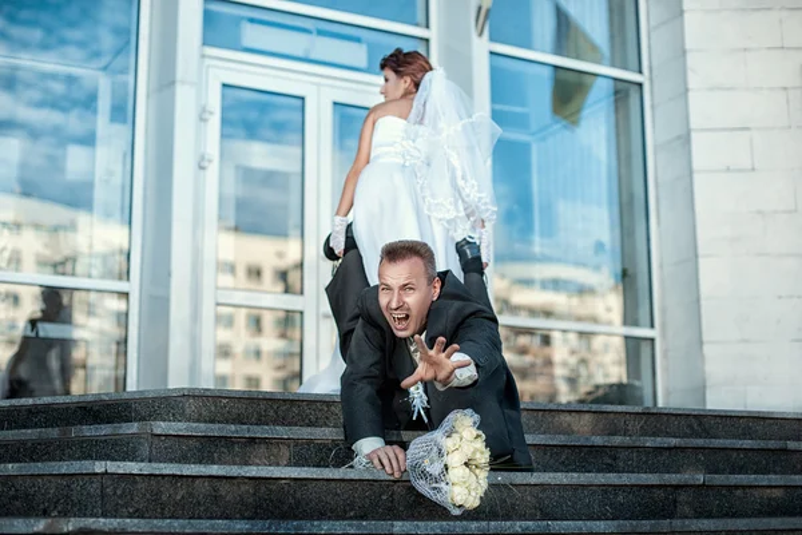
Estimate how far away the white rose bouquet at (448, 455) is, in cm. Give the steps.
Edge pixels: (456, 409), (456, 515)
Physical span ~ 35.5 cm
Apparent span = 515 - 409 = 106 px
Focal length ~ 1260 px
Distance = focal length * physical span / apparent span = 1260 * 35.5 / 106 = 422.0 cm
